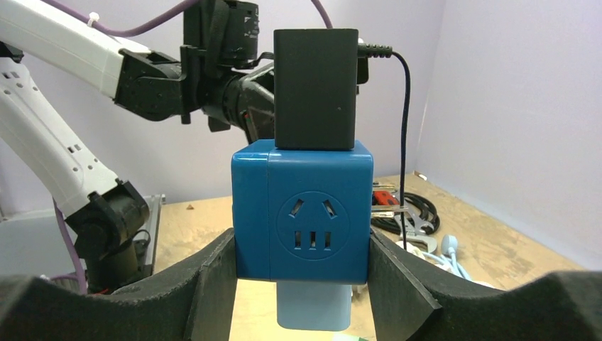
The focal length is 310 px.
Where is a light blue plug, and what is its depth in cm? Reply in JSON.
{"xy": [449, 245], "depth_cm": 54.3}
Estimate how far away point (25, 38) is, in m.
0.32
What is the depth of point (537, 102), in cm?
61.9
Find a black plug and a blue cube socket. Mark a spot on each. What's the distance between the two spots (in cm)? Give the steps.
Black plug: at (316, 85), depth ≈ 12.2 cm
Blue cube socket: at (302, 213), depth ≈ 12.2 cm
Offset across the image ≈ 5.1 cm
Depth offset = 12.2 - 12.2 = 0.0 cm
Straight-line distance = sqrt(offset across the image^2 + depth offset^2) = sqrt(5.1^2 + 0.0^2) = 5.1 cm
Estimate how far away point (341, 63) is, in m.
0.12
